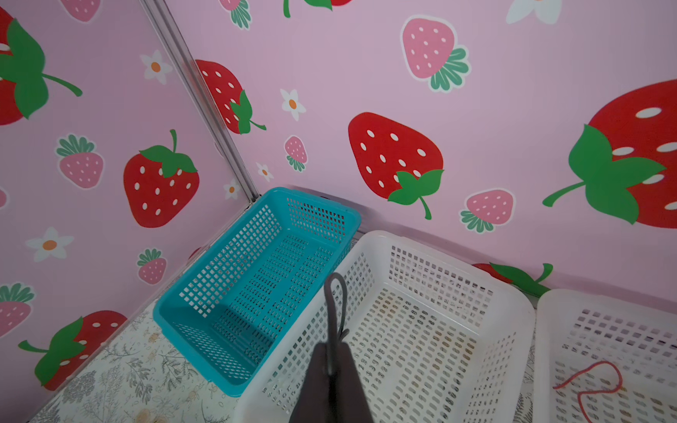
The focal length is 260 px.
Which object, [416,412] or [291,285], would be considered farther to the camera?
[291,285]

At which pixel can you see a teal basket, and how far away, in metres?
(255, 226), 0.601 metres

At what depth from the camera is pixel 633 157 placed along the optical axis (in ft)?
0.94

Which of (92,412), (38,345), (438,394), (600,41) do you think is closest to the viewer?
(600,41)

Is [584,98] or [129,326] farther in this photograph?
[129,326]

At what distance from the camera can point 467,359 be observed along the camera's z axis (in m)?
0.40

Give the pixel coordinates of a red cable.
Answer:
(620, 380)

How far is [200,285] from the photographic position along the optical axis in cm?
51.3

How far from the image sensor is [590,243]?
36.4 centimetres

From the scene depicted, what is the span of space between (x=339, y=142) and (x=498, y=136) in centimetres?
26.7

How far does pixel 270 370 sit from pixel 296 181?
427mm

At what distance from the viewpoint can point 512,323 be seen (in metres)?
0.36

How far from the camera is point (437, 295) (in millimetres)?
445

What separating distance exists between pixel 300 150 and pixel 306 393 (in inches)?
21.75

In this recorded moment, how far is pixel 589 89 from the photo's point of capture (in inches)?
10.70

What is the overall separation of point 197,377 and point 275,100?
51.7 cm

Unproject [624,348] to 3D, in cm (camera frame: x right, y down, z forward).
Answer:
(36.8, 16.5, 34.3)

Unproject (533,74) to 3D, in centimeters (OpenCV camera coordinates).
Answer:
(21.4, -14.1, 28.9)

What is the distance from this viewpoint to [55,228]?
0.48 m
